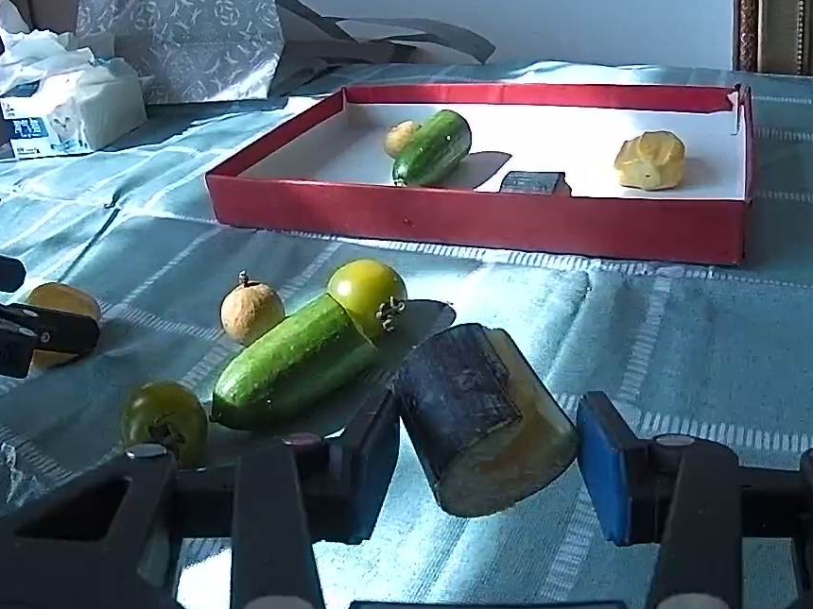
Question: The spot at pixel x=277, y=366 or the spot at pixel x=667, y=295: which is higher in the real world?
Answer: The spot at pixel x=277, y=366.

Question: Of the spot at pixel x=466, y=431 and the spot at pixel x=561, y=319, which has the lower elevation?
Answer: The spot at pixel x=561, y=319.

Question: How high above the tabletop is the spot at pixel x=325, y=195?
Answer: ~2.6 cm.

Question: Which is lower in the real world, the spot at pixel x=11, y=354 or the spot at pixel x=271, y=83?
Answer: The spot at pixel x=271, y=83.

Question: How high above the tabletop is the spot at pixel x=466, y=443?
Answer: ~9.1 cm.

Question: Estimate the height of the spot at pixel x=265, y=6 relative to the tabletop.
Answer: ~9.6 cm.

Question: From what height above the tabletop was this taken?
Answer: ~17.7 cm.

